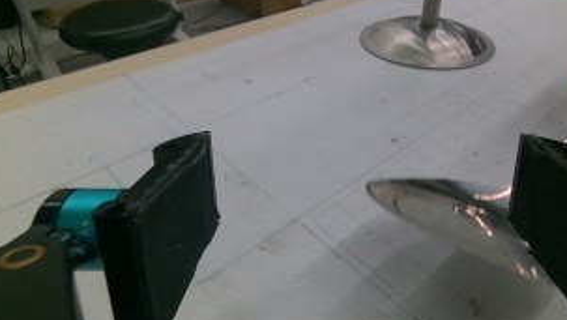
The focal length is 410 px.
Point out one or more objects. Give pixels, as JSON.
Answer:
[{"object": "shiny bowl", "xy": [436, 208]}]

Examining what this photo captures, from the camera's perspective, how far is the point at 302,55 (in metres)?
0.424

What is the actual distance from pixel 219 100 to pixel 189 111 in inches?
1.08

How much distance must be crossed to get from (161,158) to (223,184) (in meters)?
0.180

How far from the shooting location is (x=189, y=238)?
0.088 m

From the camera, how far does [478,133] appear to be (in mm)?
300

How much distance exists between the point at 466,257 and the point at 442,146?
101mm

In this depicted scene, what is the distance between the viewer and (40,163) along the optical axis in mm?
298

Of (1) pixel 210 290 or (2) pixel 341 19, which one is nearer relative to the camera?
(1) pixel 210 290

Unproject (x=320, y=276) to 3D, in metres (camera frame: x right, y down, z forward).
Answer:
(0.020, 0.059, 0.211)

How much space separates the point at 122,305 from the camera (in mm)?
73

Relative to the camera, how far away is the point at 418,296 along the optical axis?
197 millimetres

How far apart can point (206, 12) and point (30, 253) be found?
8.345 ft

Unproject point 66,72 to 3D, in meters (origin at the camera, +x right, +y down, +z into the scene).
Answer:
(-0.902, -0.371, 1.771)

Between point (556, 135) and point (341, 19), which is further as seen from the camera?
point (341, 19)

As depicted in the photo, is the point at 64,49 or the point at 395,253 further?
the point at 64,49

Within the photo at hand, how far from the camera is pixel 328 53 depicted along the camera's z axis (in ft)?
1.394

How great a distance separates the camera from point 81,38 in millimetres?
1065
